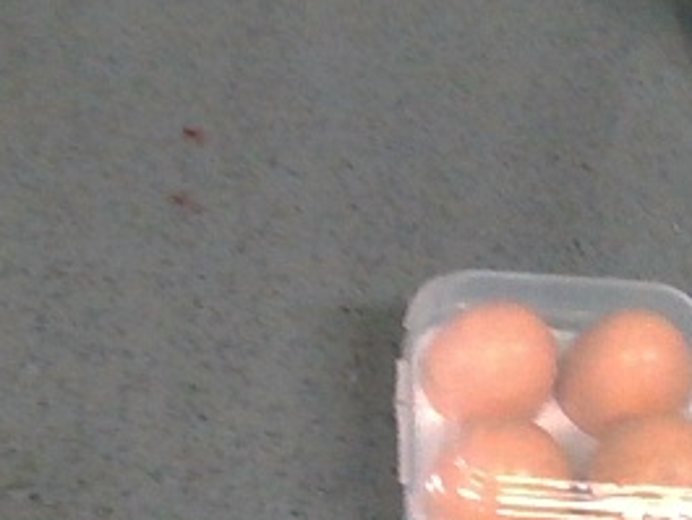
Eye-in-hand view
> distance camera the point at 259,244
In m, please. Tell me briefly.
The point at 259,244 sits 0.428m from the camera.
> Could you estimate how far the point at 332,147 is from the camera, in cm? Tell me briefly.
The camera sees the point at 332,147 at a depth of 47.9cm.
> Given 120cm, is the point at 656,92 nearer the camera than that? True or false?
true
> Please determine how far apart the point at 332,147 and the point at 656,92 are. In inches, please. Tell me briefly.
The actual distance between the point at 332,147 and the point at 656,92 is close to 6.9in.
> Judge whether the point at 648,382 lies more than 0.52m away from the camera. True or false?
false
